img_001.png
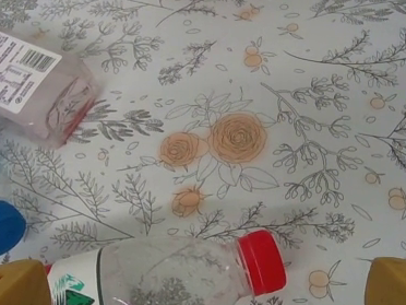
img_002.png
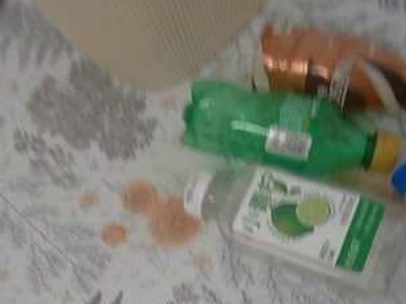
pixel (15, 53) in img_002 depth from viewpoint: 22.6 inches
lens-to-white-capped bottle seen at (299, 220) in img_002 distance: 14.1 inches
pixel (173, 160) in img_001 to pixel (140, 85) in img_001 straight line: 2.8 inches
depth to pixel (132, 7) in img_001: 14.5 inches
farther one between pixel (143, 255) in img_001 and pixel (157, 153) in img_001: pixel (157, 153) in img_001
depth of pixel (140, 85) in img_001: 13.0 inches
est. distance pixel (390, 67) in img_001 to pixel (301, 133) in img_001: 3.2 inches
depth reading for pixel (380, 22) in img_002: 18.7 inches
